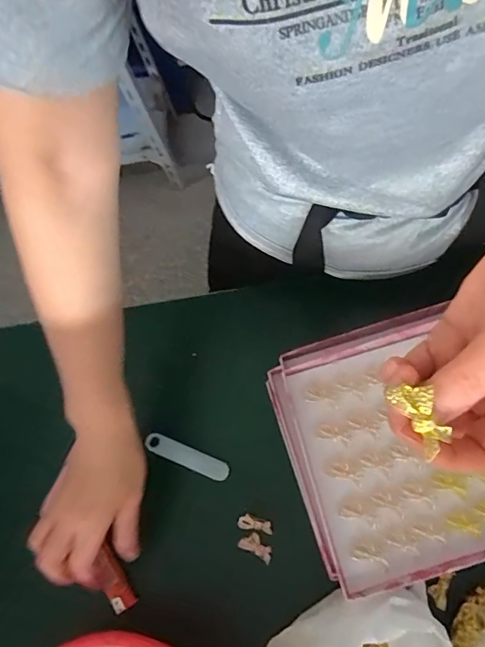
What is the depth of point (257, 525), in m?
0.43
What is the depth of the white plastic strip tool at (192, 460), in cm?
45.2
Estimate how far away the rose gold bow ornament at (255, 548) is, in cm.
42.4
